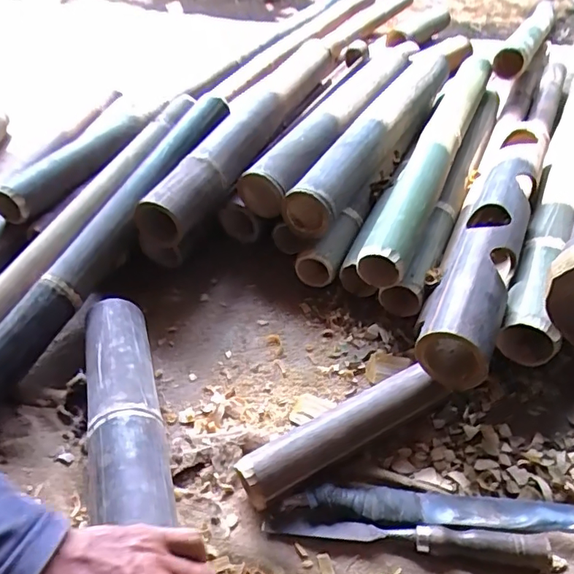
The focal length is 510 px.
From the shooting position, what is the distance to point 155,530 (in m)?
0.370

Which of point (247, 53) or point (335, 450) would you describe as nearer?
point (335, 450)

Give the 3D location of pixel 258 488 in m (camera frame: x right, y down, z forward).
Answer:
(-0.026, 0.186, 0.472)

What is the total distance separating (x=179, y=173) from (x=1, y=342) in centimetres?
30.4

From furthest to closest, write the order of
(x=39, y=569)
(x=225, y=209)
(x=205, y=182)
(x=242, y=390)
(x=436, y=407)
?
(x=225, y=209) > (x=205, y=182) > (x=242, y=390) > (x=436, y=407) > (x=39, y=569)

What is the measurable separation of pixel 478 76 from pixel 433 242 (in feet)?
1.449

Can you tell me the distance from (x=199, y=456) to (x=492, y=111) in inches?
31.72

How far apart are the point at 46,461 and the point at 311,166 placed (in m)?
0.500

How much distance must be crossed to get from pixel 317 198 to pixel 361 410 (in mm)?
272

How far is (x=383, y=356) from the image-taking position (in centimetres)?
62.3

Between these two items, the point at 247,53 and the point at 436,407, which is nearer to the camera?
the point at 436,407

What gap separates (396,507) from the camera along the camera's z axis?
18.51 inches

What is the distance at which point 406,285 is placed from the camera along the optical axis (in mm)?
623

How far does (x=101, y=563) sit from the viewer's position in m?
0.328

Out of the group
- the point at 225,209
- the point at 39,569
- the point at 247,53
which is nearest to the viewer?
the point at 39,569

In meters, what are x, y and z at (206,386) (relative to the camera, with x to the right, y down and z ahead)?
(-0.097, 0.119, 0.614)

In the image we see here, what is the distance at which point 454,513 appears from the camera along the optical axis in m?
0.472

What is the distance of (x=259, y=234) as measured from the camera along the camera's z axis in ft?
2.593

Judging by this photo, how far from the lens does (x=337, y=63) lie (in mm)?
1034

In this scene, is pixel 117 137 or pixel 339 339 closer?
pixel 339 339

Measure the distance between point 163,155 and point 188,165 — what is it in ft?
0.294

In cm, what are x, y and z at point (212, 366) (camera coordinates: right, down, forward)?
(-9.2, 9.8, 63.3)

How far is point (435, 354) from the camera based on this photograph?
542 millimetres
